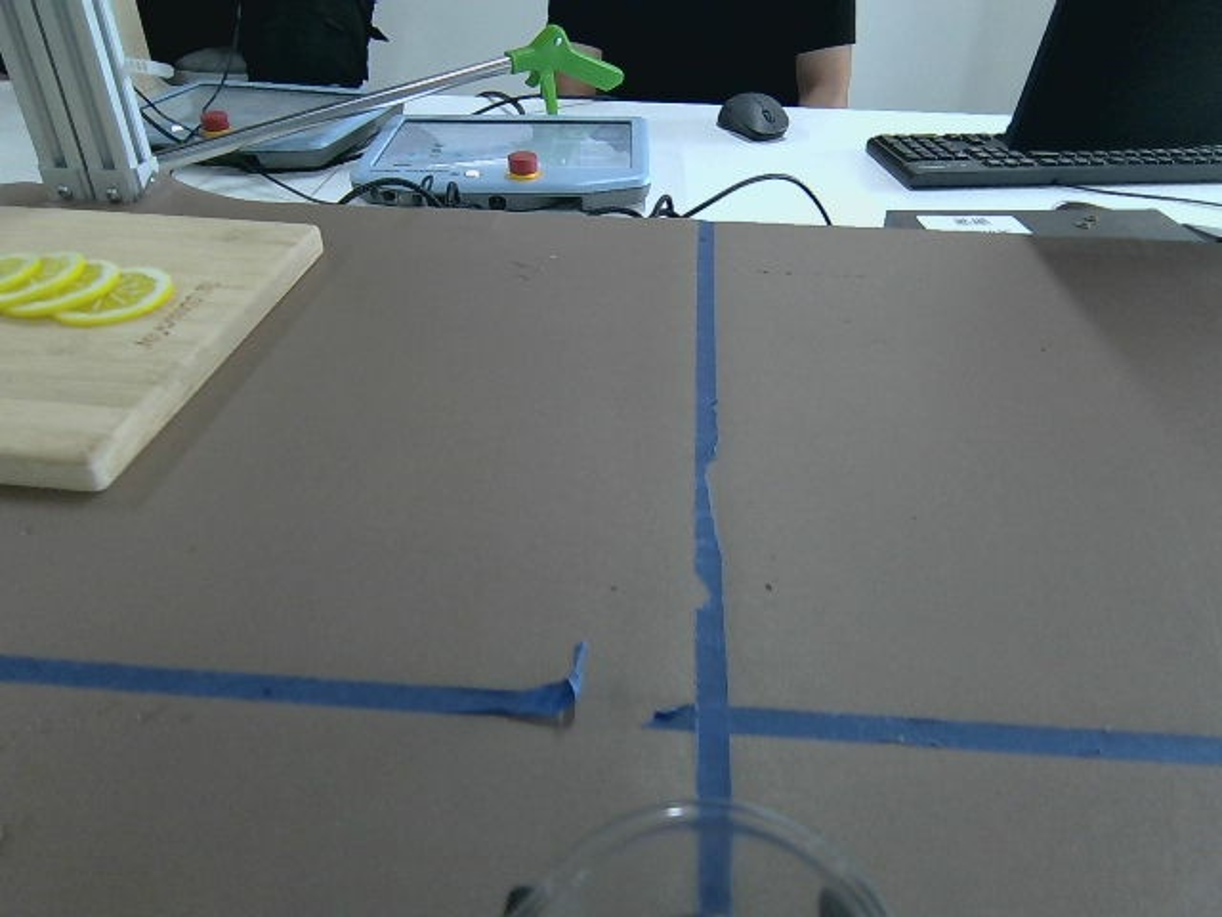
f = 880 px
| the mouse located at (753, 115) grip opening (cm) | 8.5 |
